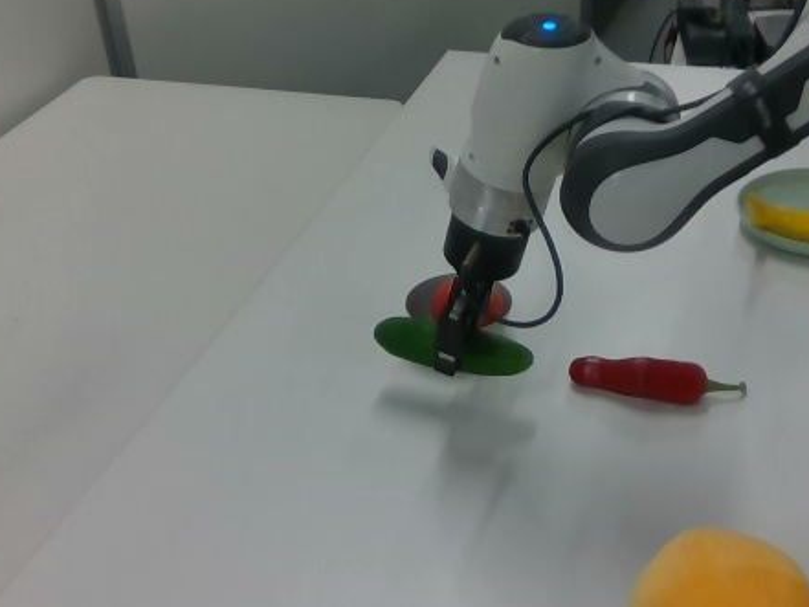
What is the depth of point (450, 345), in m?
1.058
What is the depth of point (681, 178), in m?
0.839
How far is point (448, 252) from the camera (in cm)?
102.9
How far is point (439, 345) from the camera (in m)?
1.061
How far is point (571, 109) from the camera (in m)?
0.912
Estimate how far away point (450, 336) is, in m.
1.038
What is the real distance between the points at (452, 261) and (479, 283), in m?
0.032
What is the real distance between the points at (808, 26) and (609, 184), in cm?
17.7
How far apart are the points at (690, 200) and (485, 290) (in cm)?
24.9
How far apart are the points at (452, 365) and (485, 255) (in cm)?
13.9
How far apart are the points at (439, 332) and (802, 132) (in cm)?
36.6
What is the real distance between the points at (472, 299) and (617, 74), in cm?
24.2
